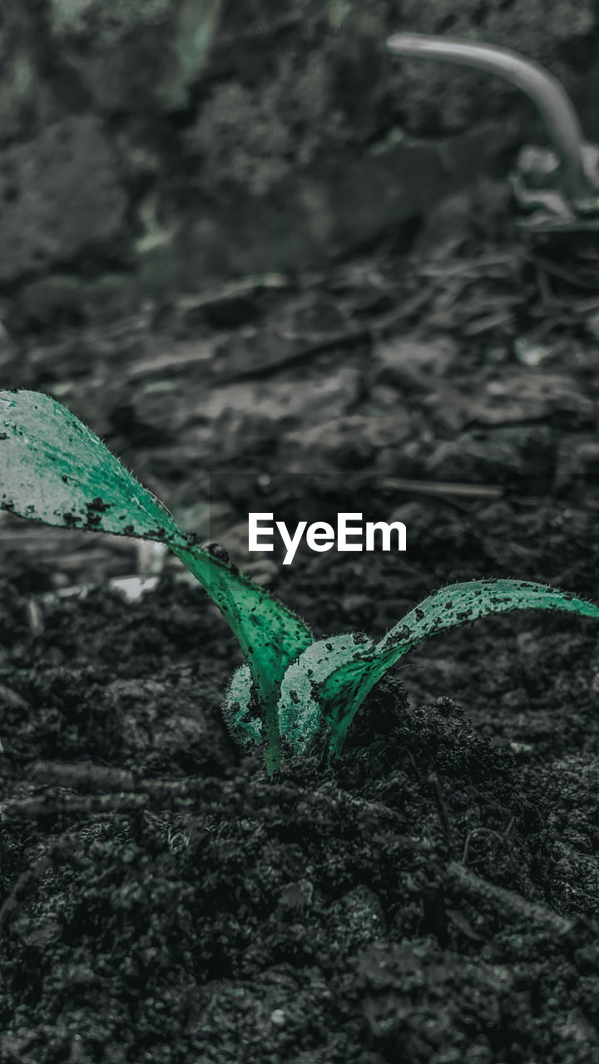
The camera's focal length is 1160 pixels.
**Question:** Is the surface at (x=420, y=843) or is the surface at (x=82, y=79) the farther one from the camera?
**Answer:** the surface at (x=82, y=79)

**Question:** distance the surface at (x=492, y=458) and the surface at (x=82, y=79)
**Answer:** 28.8 cm

**Question:** So how far away from us is the curved metal bar in this picture?
**Answer:** 45.8 cm

**Question:** Need depth of the surface at (x=492, y=458) from the camera.
**Answer:** 33.5 cm

**Question:** Judging from the image, how far is the curved metal bar @ (x=522, y=80) from the surface at (x=135, y=293)?
**Answer:** 19.5 cm

